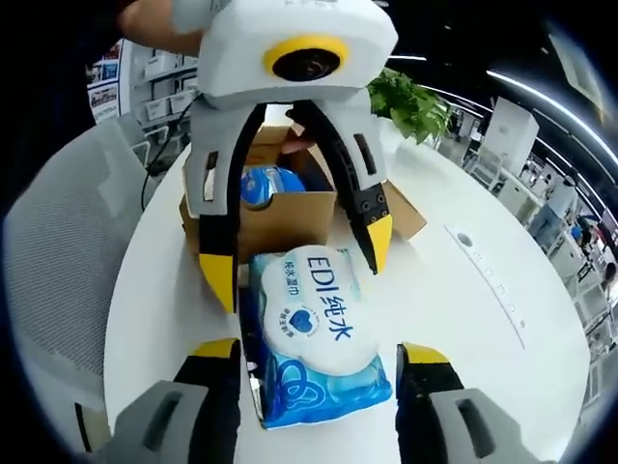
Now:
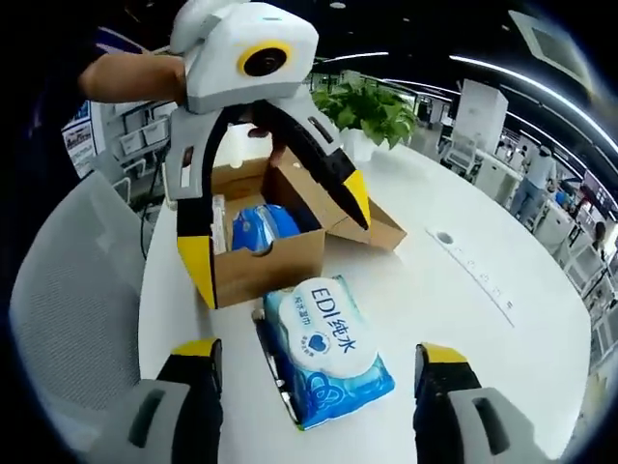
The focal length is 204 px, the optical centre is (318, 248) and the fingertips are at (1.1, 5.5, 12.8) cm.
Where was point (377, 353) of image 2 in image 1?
[376, 350]
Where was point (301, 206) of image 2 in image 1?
[316, 173]
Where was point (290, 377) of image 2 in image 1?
[263, 361]
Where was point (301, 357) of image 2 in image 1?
[276, 335]
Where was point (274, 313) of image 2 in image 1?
[257, 276]
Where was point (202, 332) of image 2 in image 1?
[179, 293]
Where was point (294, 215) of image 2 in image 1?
[304, 179]
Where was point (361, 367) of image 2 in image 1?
[354, 365]
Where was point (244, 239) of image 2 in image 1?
[246, 195]
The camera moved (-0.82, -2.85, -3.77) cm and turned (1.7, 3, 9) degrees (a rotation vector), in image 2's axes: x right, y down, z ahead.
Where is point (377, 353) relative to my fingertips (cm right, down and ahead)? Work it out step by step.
Same point in image 1: (376, 350)
Lens distortion: too large to triangulate
Estimated depth ≈ 15.4 cm
Right of the camera ≈ 5.0 cm
Down from the camera ≈ 9.0 cm
Offset = (right, down, depth) − fingertips = (5.0, 9.0, 15.4) − (1.1, 5.5, 12.8) = (3.9, 3.5, 2.6) cm
Between the fingers? no
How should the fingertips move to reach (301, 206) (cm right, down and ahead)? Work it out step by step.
Same point in image 1: (316, 173)
Lens distortion: too large to triangulate
Estimated depth ≈ 28.7 cm
Right of the camera = (x − centre x) × depth ÷ focal length = (301 − 318) × 28.7 ÷ 204 = -2.4 cm
Down from the camera = (y − centre y) × depth ÷ focal length = (206 − 248) × 28.7 ÷ 204 = -5.9 cm
Offset = (right, down, depth) − fingertips = (-2.4, -5.9, 28.7) − (1.1, 5.5, 12.8) = (-3.5, -11.4, 15.9) cm
Between the fingers? no
